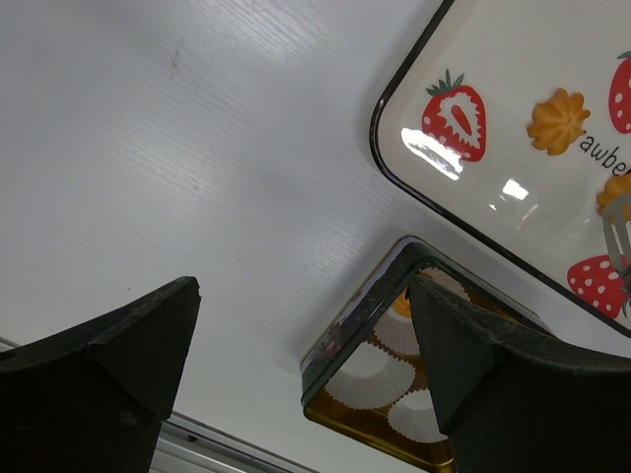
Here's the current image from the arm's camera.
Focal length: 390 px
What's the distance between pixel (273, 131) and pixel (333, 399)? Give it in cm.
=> 23.1
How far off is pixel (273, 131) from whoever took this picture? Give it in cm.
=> 28.0
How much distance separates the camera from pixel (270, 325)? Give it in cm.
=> 34.9
